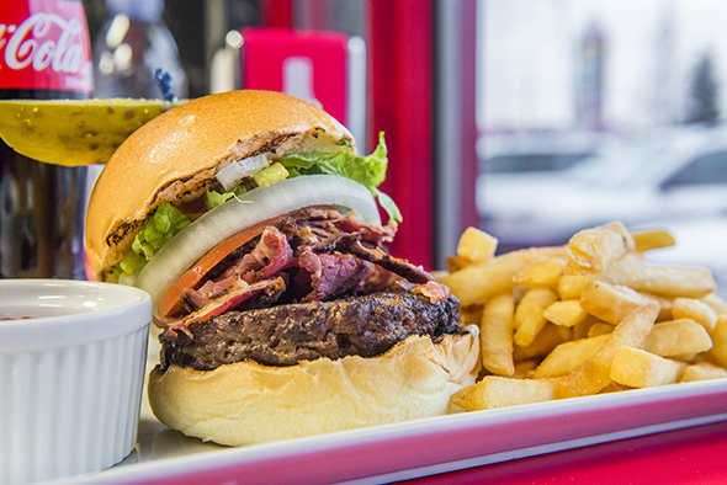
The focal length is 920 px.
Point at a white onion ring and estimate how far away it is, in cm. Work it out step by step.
Pixel: (250, 217)
Endpoints: (134, 283), (356, 182)
Apparent size = √((356 − 134)² + (283 − 182)²) = 244 px
True size ≈ 8.3 cm
Depth = focal length × true size ÷ apparent size = 920 × 8.3 ÷ 244 = 31.3 cm
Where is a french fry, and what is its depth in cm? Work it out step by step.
Pixel: (495, 273)
Endpoints: (451, 291), (564, 246)
Apparent size = √((564 − 451)² + (291 − 246)²) = 122 px
True size ≈ 4.8 cm
Depth = focal length × true size ÷ apparent size = 920 × 4.8 ÷ 122 = 36.2 cm
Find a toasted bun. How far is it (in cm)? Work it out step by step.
Pixel: (316, 392)
Endpoints: (155, 411), (476, 372)
Apparent size = √((476 − 155)² + (411 − 372)²) = 323 px
True size ≈ 10.3 cm
Depth = focal length × true size ÷ apparent size = 920 × 10.3 ÷ 323 = 29.3 cm
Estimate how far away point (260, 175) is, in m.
0.311
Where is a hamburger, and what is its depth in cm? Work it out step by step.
Pixel: (271, 275)
Endpoints: (138, 131), (408, 419)
Apparent size = √((408 − 138)² + (419 − 131)²) = 395 px
True size ≈ 13.2 cm
Depth = focal length × true size ÷ apparent size = 920 × 13.2 ÷ 395 = 30.7 cm
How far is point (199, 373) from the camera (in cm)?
29.7
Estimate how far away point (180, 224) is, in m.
0.313
